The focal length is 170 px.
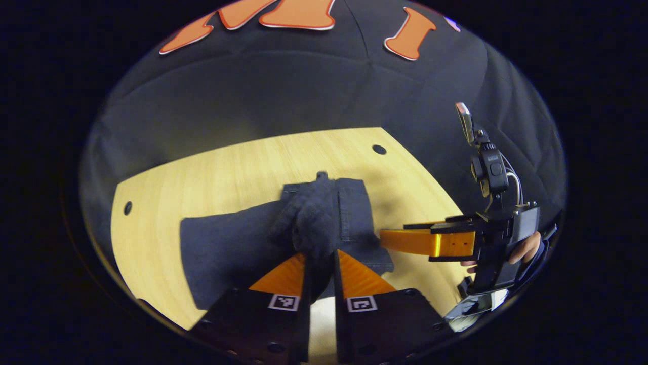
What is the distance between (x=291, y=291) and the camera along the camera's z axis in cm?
7.5

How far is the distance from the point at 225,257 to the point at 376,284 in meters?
0.251

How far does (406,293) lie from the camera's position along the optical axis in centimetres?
6.3

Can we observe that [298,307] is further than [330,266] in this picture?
No

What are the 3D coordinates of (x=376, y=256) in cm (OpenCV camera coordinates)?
(9.9, 14.9, 26.2)

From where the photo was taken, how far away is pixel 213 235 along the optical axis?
24.3 centimetres

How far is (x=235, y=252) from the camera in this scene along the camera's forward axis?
0.733 ft

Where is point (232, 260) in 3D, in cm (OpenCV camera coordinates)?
(-15.3, 14.3, 21.3)

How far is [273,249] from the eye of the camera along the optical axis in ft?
0.749

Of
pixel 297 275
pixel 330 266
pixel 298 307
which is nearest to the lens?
pixel 298 307

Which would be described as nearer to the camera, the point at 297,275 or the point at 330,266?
the point at 297,275

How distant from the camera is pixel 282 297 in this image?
6.5 centimetres

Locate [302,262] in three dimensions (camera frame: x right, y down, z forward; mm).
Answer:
(-16, 70, 116)

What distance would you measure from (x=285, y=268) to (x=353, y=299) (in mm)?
59

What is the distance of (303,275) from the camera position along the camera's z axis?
0.319 feet

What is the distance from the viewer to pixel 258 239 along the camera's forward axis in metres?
0.241

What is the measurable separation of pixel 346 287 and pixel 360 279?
1.4 centimetres

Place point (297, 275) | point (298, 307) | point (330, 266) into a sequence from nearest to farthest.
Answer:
1. point (298, 307)
2. point (297, 275)
3. point (330, 266)

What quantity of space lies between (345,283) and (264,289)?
50 mm

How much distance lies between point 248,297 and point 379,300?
2.69 inches

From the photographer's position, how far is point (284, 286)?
0.262ft
